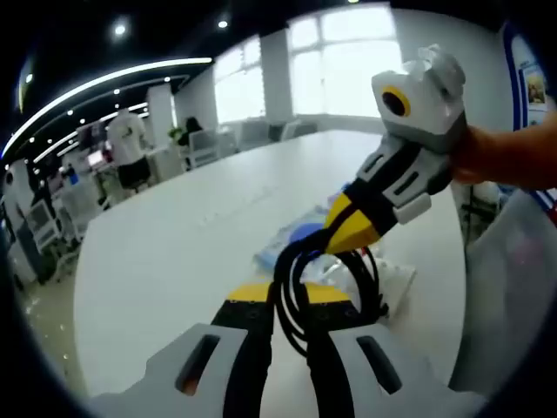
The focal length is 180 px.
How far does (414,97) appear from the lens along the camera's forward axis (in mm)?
90

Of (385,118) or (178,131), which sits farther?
(178,131)

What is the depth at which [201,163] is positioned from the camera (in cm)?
251.6

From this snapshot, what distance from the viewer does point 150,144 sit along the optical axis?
4341 mm

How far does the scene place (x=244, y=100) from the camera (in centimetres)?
337.4

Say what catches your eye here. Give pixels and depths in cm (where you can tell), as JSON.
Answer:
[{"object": "packet", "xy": [295, 237]}, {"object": "white table", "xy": [174, 235], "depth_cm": 40.6}]

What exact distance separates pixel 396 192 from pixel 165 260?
0.420 m

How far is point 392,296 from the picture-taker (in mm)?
177

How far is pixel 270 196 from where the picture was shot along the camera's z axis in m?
0.555

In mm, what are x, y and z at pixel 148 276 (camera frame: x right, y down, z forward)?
(-283, 147, 282)

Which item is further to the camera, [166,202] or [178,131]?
[178,131]

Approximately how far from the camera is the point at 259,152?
3.702 ft

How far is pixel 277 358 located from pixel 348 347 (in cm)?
18.6

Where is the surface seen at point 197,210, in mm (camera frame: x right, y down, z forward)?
(-266, 16, 516)

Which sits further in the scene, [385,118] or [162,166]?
[162,166]

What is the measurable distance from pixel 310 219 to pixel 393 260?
0.662ft

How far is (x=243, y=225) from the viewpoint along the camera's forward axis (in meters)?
0.431

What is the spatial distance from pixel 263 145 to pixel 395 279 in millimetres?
2602
